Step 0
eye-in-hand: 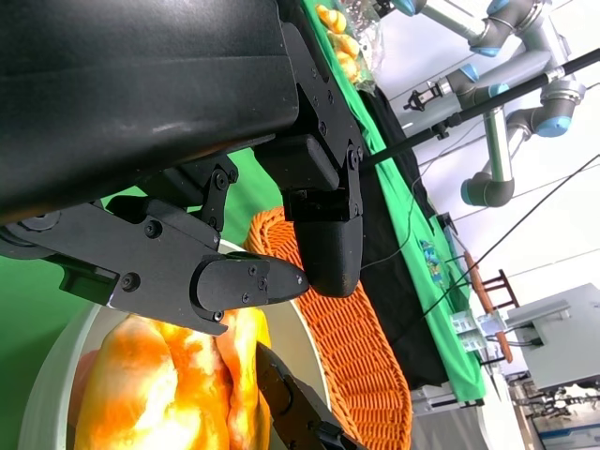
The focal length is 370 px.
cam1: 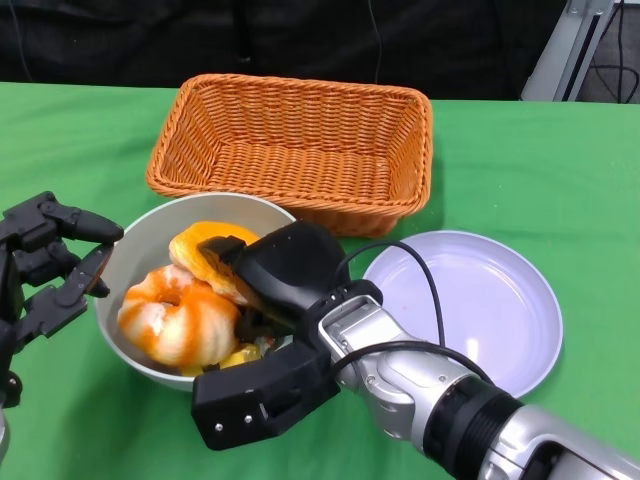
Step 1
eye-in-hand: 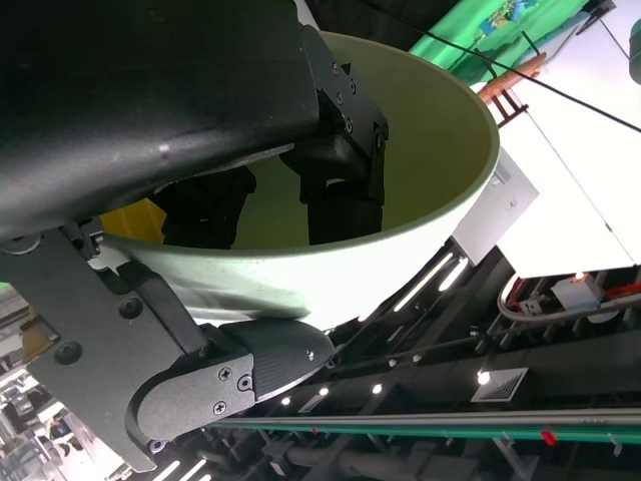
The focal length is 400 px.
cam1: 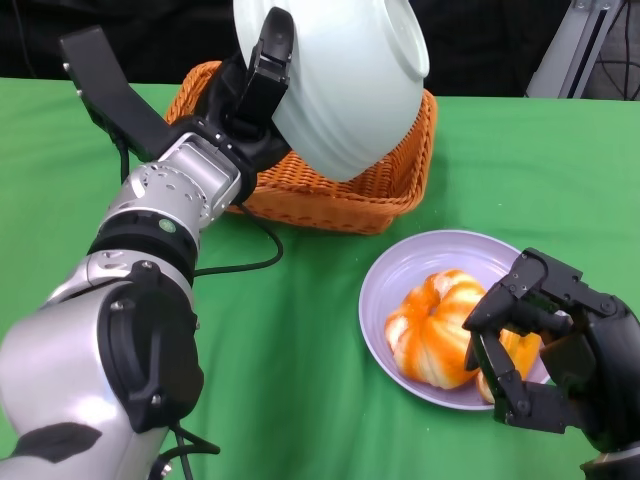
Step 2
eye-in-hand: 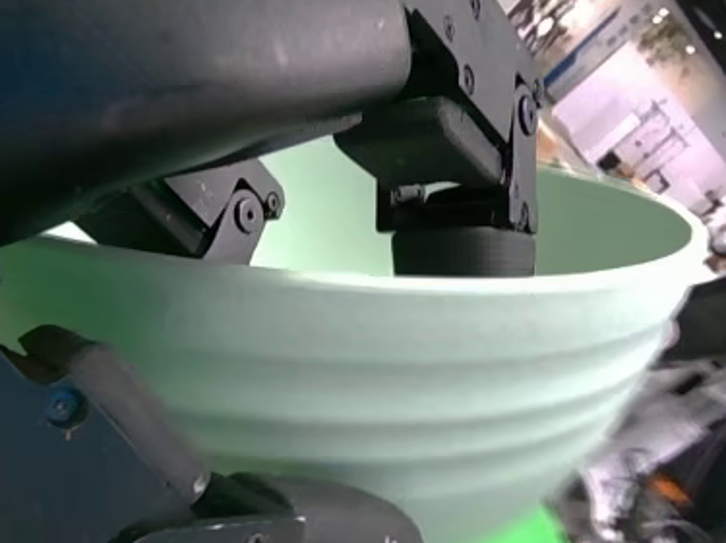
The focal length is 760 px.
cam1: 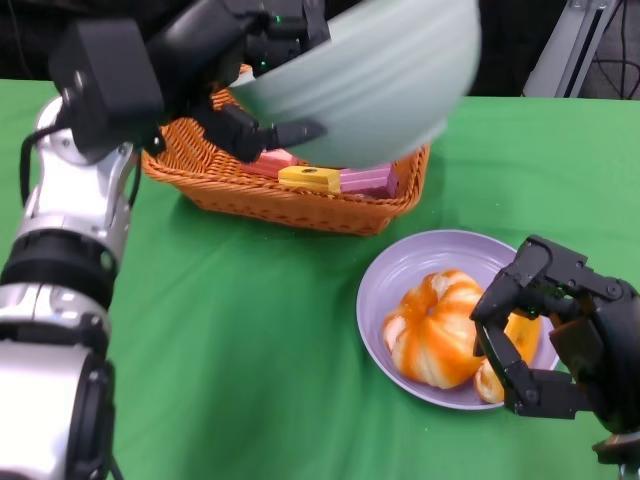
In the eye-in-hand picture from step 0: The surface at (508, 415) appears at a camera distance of 141 centimeters.
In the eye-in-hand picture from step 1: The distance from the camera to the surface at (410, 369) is 548 centimeters.
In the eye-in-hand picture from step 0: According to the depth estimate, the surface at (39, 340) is 22 centimeters from the camera.
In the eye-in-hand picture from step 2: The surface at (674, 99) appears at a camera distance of 599 centimeters.
